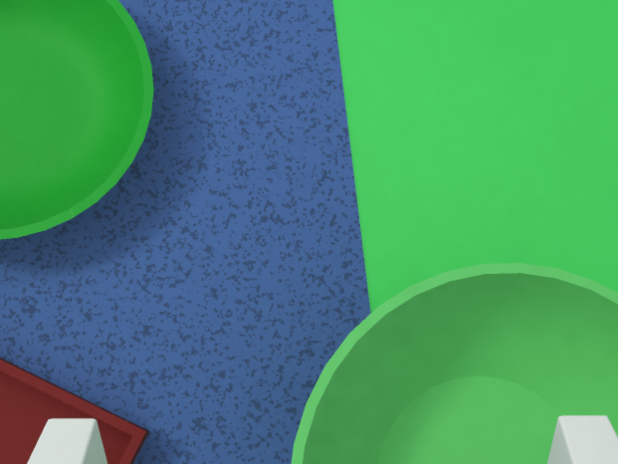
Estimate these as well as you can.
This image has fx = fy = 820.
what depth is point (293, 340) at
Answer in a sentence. The depth is 10.5 inches.
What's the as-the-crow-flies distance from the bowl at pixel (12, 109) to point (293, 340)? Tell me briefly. 4.7 inches or so.
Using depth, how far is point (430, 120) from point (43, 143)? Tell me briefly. Roughly 5.2 inches.
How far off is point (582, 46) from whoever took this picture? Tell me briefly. 12.0 inches from the camera.
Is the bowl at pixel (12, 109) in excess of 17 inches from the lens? No.
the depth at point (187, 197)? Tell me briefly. Approximately 10.8 inches.
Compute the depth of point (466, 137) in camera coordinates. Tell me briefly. 11.4 inches, roughly.
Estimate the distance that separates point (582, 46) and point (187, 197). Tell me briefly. Estimated: 6.2 inches.
